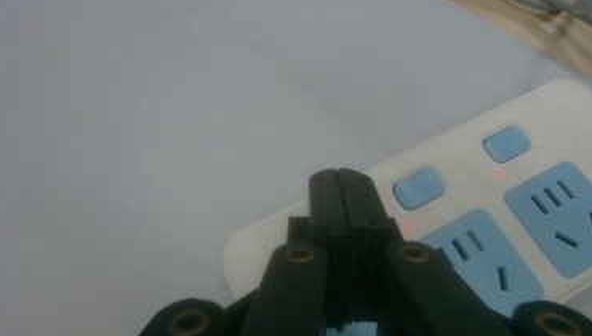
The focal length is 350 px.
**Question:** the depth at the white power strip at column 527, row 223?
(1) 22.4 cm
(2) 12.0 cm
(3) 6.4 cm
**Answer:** (2) 12.0 cm

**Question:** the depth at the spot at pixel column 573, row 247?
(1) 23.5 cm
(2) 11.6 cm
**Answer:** (2) 11.6 cm

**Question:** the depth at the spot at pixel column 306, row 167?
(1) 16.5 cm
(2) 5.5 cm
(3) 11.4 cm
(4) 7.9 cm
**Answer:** (1) 16.5 cm

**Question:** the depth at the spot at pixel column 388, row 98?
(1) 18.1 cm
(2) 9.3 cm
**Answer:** (1) 18.1 cm

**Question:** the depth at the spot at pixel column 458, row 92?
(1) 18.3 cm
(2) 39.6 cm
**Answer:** (1) 18.3 cm

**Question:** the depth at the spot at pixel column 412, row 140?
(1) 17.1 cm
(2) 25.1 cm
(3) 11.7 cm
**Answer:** (1) 17.1 cm

